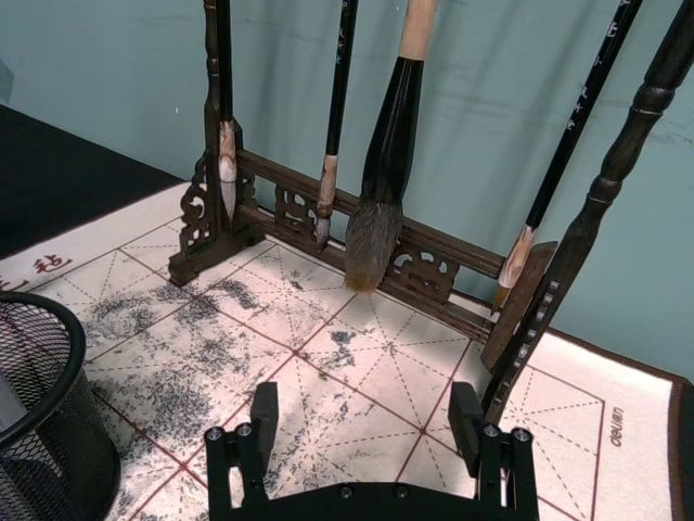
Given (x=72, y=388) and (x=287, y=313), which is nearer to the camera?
(x=72, y=388)

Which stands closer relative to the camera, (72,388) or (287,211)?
(72,388)

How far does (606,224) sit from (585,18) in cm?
13.8

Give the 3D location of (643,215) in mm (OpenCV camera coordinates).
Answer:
(208, -32, 294)

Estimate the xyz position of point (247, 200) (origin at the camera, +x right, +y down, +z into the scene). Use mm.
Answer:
(-78, -49, 343)

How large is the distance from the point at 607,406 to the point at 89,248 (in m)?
0.422

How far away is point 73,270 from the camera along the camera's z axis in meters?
0.338

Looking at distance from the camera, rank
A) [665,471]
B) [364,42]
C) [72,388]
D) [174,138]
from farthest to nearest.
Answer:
[174,138] > [364,42] > [665,471] > [72,388]

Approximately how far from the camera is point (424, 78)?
1.062 ft

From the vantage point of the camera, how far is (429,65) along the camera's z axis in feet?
1.041

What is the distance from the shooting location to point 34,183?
0.436 metres

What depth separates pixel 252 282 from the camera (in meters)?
0.354

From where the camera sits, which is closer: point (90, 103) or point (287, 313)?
point (287, 313)

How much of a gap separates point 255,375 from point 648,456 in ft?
0.831

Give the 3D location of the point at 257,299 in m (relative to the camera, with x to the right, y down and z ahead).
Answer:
(-0.069, 0.030, 0.339)

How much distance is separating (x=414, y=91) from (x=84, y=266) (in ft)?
0.970

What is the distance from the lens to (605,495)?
241 millimetres

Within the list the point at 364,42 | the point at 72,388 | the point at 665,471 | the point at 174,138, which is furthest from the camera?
the point at 174,138

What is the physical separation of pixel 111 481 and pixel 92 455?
3.2 cm

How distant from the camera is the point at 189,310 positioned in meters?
0.320

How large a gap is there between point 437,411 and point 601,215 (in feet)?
0.502

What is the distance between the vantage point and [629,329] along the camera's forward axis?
1.095 feet

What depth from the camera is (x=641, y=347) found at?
33.5 centimetres
